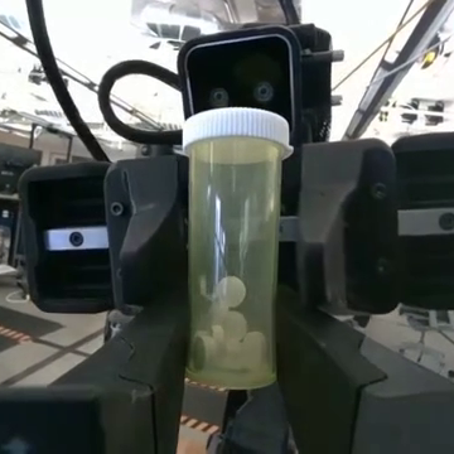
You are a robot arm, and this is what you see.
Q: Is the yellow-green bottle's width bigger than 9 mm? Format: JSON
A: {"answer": true}
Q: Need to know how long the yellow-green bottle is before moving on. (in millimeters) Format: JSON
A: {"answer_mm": 64}
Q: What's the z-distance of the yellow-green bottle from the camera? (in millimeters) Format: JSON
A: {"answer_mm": 95}
